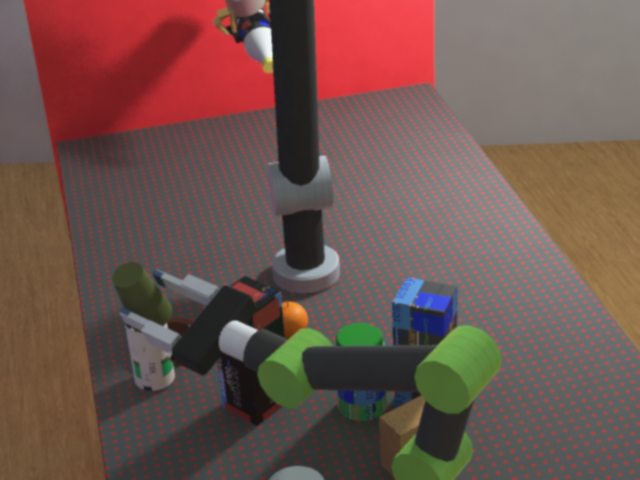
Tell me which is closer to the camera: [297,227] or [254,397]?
[254,397]

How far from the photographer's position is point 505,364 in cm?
191.7

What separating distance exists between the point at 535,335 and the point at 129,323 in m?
0.669

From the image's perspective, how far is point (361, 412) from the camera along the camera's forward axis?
180.6 centimetres

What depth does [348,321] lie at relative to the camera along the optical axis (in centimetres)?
203.4

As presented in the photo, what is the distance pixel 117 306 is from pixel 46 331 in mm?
1523

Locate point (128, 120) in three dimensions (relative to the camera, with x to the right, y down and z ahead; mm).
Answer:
(-414, -258, 2649)

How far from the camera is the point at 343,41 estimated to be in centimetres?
267.7

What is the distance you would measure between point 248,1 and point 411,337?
0.844m

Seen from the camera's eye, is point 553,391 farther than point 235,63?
No

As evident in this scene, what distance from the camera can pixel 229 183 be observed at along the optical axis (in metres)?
2.442

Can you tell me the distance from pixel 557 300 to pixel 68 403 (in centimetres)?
166.0

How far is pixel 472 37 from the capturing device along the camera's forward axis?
412.9 cm

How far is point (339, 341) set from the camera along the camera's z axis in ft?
5.800

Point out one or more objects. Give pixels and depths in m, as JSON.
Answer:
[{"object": "bottle", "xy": [256, 37], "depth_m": 2.367}]

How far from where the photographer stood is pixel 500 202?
7.629ft

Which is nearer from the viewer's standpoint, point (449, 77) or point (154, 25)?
point (154, 25)

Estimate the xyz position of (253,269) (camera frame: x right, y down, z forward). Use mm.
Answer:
(-118, 52, 2180)
